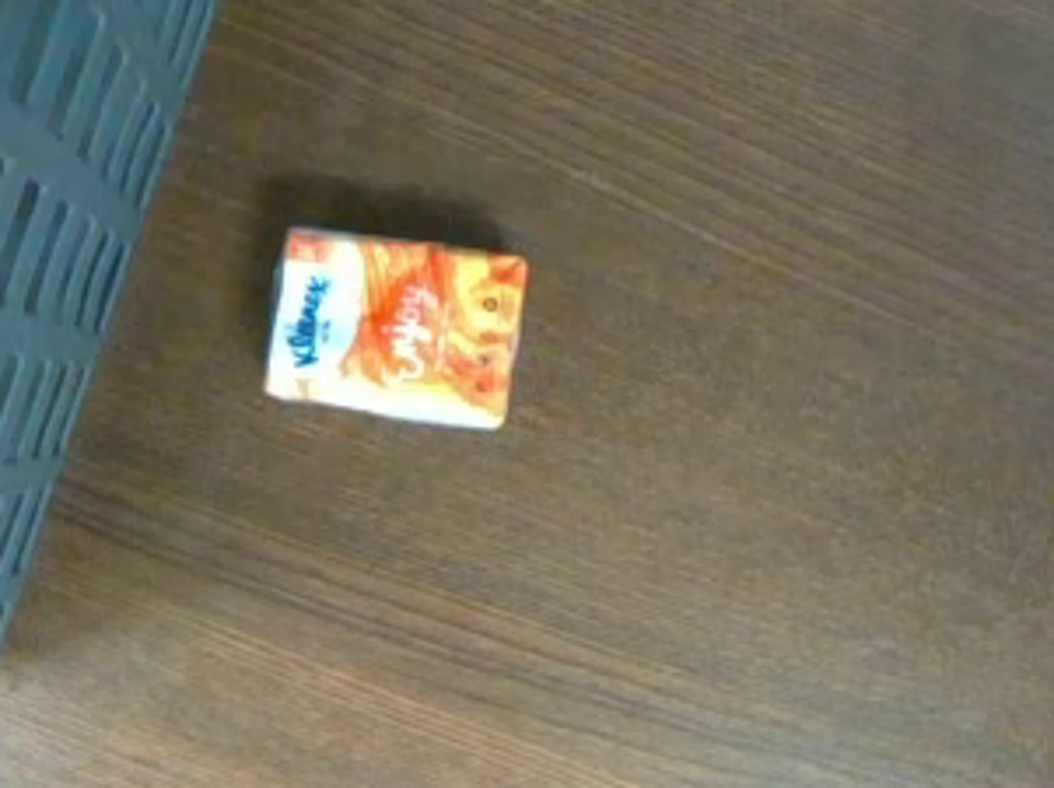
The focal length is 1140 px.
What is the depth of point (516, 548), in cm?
37.9
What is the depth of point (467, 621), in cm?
38.0
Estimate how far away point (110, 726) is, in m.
0.381
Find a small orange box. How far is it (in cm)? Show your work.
Pixel: (397, 309)
Edges: (277, 310), (516, 346)
Apparent size = sqrt((516 - 277)**2 + (346 - 310)**2) = 242 px
Physical size ~ 7.4 cm
Distance from the camera = focal length * physical size / apparent size = 1140 * 7.4 / 242 = 34.9 cm
